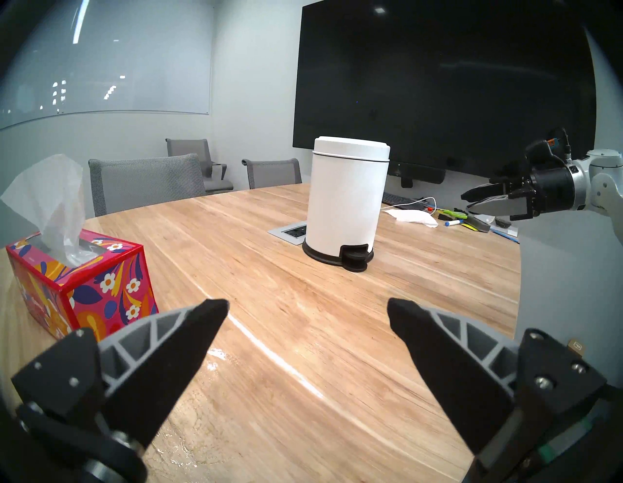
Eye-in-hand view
**I'd like the distance from the camera to the spot at pixel (x=252, y=249). Report lengths in centimetres. Return JSON.**
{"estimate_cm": 57.1}

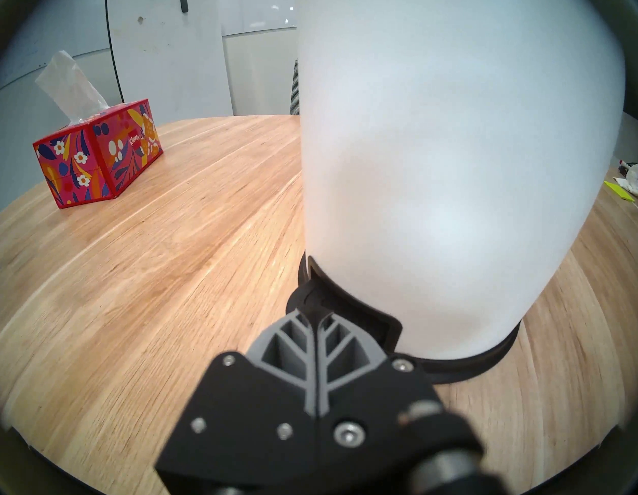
**I'd like the distance from the camera to the spot at pixel (x=75, y=168). Report lengths in centimetres. Return JSON.**
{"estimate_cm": 29.5}

